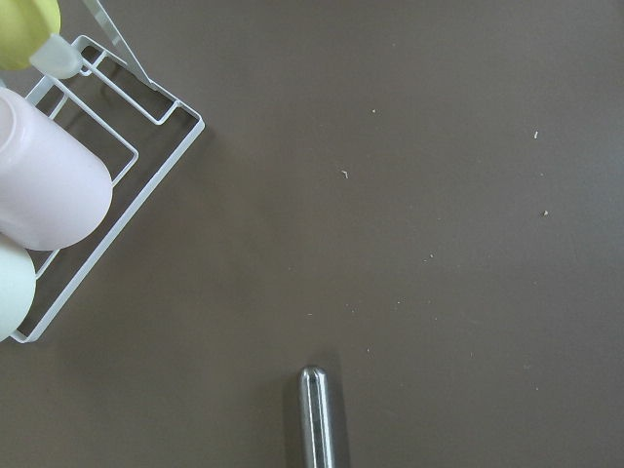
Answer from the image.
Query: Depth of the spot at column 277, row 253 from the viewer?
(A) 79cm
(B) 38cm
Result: B
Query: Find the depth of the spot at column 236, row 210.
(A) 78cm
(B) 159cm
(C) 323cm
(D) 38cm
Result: D
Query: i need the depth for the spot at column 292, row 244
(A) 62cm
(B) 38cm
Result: B
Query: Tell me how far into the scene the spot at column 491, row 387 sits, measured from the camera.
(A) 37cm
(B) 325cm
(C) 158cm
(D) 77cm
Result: A
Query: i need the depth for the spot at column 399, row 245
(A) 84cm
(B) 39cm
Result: B
